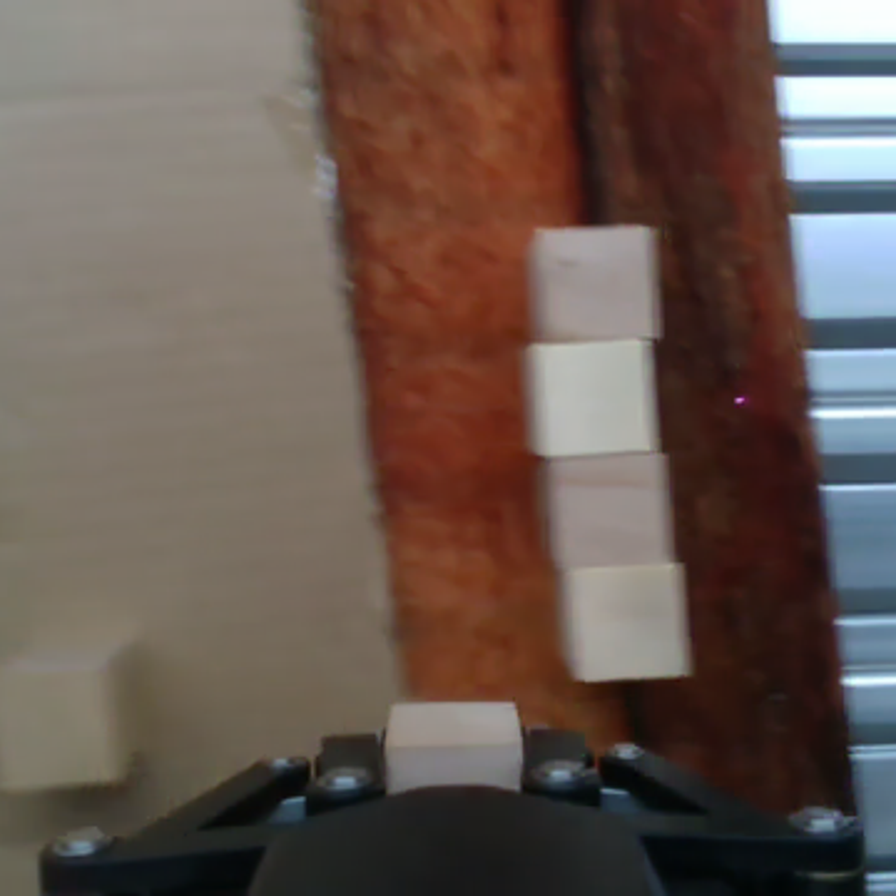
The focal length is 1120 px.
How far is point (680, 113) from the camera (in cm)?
32.5
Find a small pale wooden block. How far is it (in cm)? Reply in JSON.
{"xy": [596, 270], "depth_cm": 29.5}
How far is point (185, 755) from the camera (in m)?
0.315
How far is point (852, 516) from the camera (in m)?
0.334
